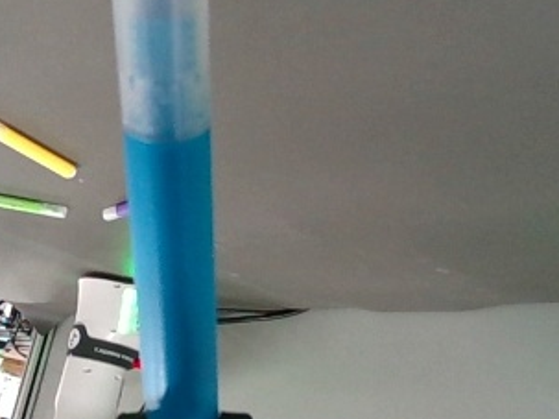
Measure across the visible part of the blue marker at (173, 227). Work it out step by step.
True size ≈ 1.5 cm
Edges: (130, 229), (213, 227)
Size in pixels = √((213 - 130)² + (229 - 227)²) = 83 px
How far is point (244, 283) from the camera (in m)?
1.107
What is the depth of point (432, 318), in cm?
103.0
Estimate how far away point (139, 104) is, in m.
0.117
